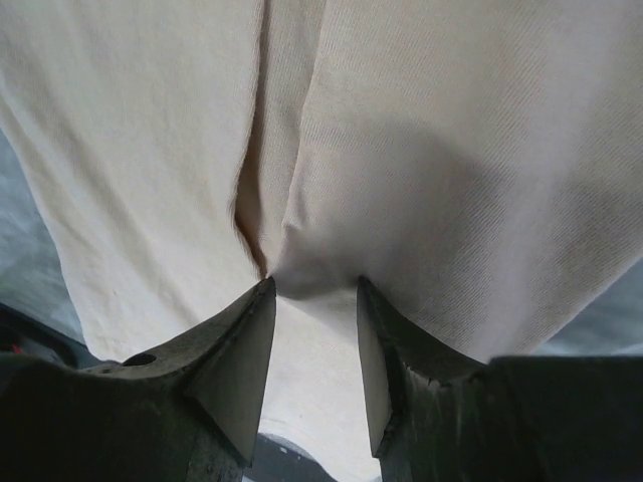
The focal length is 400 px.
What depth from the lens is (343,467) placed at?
259mm

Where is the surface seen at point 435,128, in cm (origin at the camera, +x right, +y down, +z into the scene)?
(2.6, -2.7, 9.6)

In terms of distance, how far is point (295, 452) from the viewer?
0.976 feet

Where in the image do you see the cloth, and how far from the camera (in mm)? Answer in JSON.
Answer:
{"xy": [452, 151], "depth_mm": 97}

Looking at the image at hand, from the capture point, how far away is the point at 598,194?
9.1 cm

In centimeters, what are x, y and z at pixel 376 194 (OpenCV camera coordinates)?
(1.3, -1.3, 11.3)

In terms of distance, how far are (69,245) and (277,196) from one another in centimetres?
15.1

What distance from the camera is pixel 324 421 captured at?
0.23 meters

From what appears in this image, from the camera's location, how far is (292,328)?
0.574 ft

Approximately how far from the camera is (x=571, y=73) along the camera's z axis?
7.9 cm

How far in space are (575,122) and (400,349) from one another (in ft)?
0.20

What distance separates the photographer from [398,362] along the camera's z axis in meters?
0.07

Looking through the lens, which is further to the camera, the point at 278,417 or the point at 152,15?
the point at 278,417

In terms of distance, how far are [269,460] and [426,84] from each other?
33.6cm

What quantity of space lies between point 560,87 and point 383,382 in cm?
7.0

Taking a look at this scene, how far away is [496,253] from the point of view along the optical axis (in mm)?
109

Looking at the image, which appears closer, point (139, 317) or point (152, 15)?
point (152, 15)

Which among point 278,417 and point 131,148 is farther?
point 278,417
